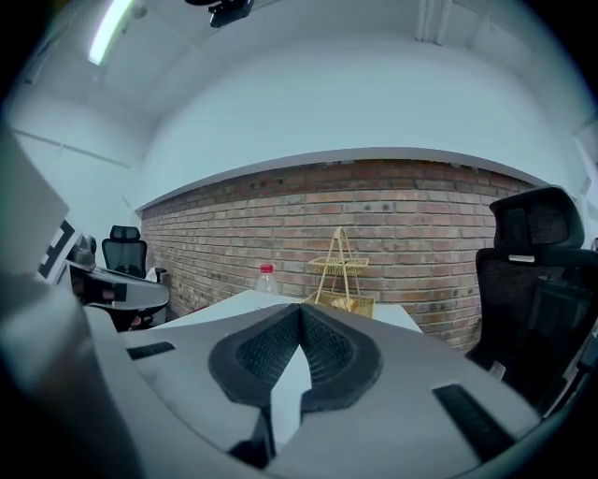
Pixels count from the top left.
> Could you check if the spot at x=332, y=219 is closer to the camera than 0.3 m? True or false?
false
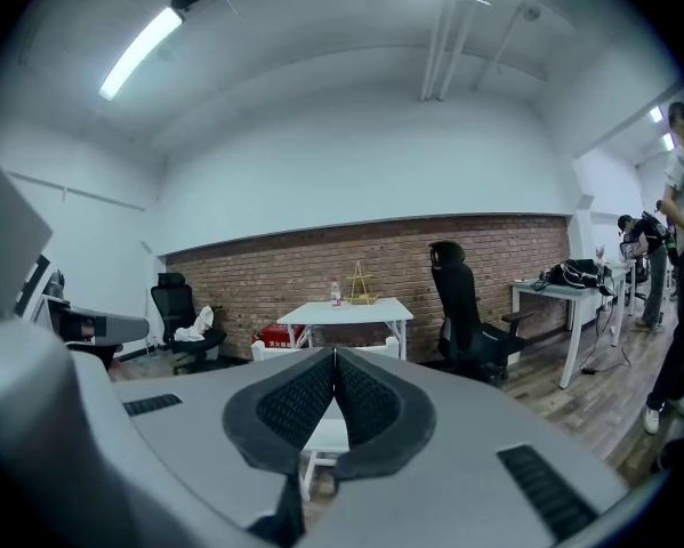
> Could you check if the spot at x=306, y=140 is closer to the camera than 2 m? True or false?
true
